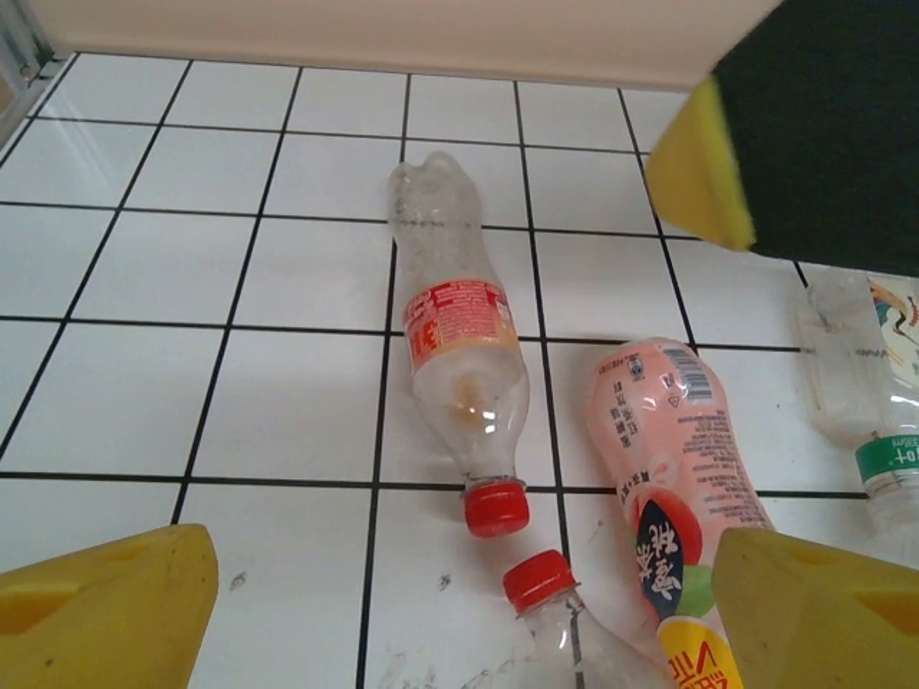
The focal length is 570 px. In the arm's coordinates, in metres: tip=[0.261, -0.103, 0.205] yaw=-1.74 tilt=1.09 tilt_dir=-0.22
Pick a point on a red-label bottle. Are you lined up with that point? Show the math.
Red-label bottle: pixel (460, 359)
Spot straight below the gripper: (418, 679)
Offset right in the image ≈ 0.013 m
Offset up in the image ≈ 0.134 m
Image right, in the arm's axes = (cos(yaw), sin(yaw)) = (cos(-1.74), sin(-1.74)) = (-0.168, -0.986)
Image up, in the arm's axes = (-sin(yaw), cos(yaw)) = (0.986, -0.168)
Move = offset right × image right + offset up × image up = 0.013 × (-0.168, -0.986) + 0.134 × (0.986, -0.168) = (0.130, -0.035) m
New position = tip + move = (0.261, -0.103) + (0.130, -0.035) = (0.391, -0.138) m
Distance to move = √(0.130² + (-0.035)²) = 0.135 m
Lined up (within 0.02 m)? 0.135 ≥ 0.02, so no
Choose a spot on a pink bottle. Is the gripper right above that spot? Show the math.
Pink bottle: pixel (668, 445)
Spot straight below the gripper: (418, 679)
Offset right in the image ≈ 0.111 m
Offset up in the image ≈ 0.091 m
Image right, in the arm's axes = (cos(yaw), sin(yaw)) = (cos(-1.74), sin(-1.74)) = (-0.168, -0.986)
Image up, in the arm's axes = (-sin(yaw), cos(yaw)) = (0.986, -0.168)
Move = offset right × image right + offset up × image up = 0.111 × (-0.168, -0.986) + 0.091 × (0.986, -0.168) = (0.071, -0.125) m
New position = tip + move = (0.261, -0.103) + (0.071, -0.125) = (0.332, -0.228) m
Distance to move = √(0.071² + (-0.125)²) = 0.144 m
Lined up (within 0.02 m)? 0.144 ≥ 0.02, so no
